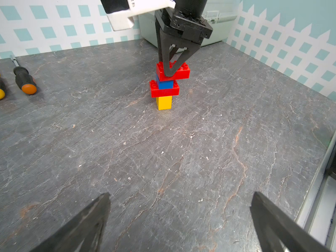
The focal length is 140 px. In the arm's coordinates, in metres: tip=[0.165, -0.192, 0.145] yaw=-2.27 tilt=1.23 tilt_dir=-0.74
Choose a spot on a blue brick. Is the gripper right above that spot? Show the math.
Blue brick: pixel (164, 84)
Spot straight below the gripper: (169, 235)
Gap right in the image ≈ -0.025 m
Gap up in the image ≈ 0.234 m
Image right, in the arm's axes = (cos(yaw), sin(yaw)) = (cos(-2.27), sin(-2.27)) = (-0.644, -0.765)
Image up, in the arm's axes = (-sin(yaw), cos(yaw)) = (0.765, -0.644)
Move = gap right · image right + gap up · image up = -0.025 · (-0.644, -0.765) + 0.234 · (0.765, -0.644) = (0.195, -0.132) m
New position = tip + move = (0.165, -0.192) + (0.195, -0.132) = (0.360, -0.324) m
Distance to move = √(0.195² + (-0.132)²) = 0.235 m
Lined up (within 0.02 m)? 0.235 ≥ 0.02, so no
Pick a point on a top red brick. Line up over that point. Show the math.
Top red brick: pixel (183, 72)
Spot straight below the gripper: (169, 235)
Gap right in the image ≈ 0.013 m
Gap up in the image ≈ 0.241 m
Image right, in the arm's axes = (cos(yaw), sin(yaw)) = (cos(-2.27), sin(-2.27)) = (-0.644, -0.765)
Image up, in the arm's axes = (-sin(yaw), cos(yaw)) = (0.765, -0.644)
Move = gap right · image right + gap up · image up = 0.013 · (-0.644, -0.765) + 0.241 · (0.765, -0.644) = (0.176, -0.165) m
New position = tip + move = (0.165, -0.192) + (0.176, -0.165) = (0.341, -0.357) m
Distance to move = √(0.176² + (-0.165)²) = 0.241 m
Lined up to begin with (within 0.02 m)? 0.241 ≥ 0.02, so no
